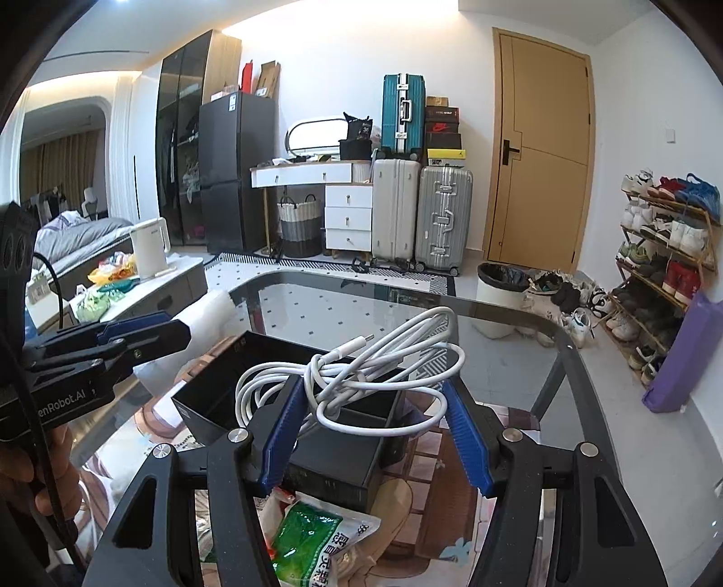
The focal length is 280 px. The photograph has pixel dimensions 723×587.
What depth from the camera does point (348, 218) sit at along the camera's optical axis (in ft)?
7.183

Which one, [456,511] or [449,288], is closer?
[456,511]

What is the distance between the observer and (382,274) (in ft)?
7.089

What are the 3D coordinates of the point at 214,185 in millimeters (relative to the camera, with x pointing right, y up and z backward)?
(-1576, 1250, -2191)

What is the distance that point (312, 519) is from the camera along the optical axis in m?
0.170

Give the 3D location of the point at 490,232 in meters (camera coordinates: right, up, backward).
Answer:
(1.130, 0.790, -2.480)

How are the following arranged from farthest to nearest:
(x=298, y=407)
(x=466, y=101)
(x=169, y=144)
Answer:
(x=169, y=144) > (x=466, y=101) > (x=298, y=407)

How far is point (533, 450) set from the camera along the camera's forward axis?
0.062 metres

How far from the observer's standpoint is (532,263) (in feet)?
8.304

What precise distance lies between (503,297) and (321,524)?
1.293 meters

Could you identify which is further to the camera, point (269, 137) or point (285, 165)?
point (269, 137)

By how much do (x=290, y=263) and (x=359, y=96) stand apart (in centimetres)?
173.4

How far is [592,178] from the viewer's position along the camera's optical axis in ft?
6.434

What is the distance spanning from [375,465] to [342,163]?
2.226 metres

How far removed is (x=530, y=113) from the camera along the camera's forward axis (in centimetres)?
182.5

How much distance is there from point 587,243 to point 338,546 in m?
3.210

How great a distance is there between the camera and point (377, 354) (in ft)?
0.383
